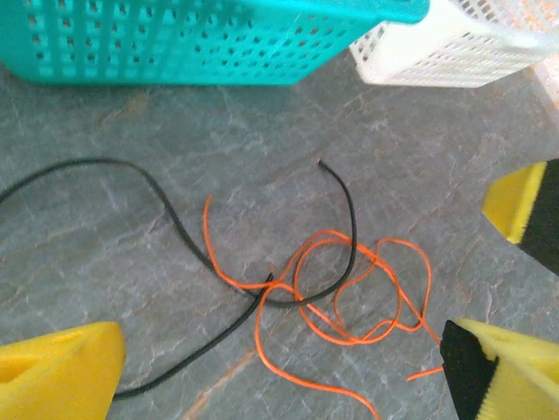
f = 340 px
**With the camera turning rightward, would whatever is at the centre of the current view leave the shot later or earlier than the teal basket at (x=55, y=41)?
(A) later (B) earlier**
(A)

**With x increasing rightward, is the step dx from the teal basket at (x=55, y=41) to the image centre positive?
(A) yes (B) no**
(A)

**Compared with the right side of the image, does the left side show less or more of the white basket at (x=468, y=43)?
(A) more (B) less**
(B)

